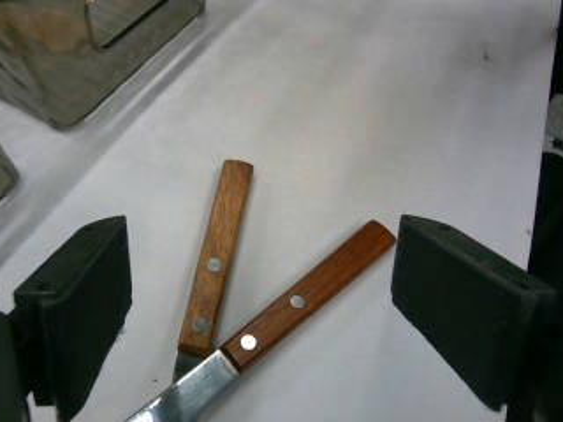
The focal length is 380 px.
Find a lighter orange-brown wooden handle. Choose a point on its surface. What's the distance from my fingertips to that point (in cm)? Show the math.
Where the fingertips would meet: pixel (264, 237), depth ≈ 11.4 cm
Lighter orange-brown wooden handle: pixel (370, 241), depth ≈ 17.8 cm
Ahead = object depth - fingertip depth = 17.8 - 11.4 = 6.4 cm
Right of the fingertips ≈ 5.5 cm
Down from the fingertips ≈ 0.7 cm
Straight-line distance = √(ahead² + right² + down²) = √(6.4² + 5.5² + 0.7²) = 8.5 cm
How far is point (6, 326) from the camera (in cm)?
6.2
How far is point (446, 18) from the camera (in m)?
0.298
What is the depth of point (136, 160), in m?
0.205
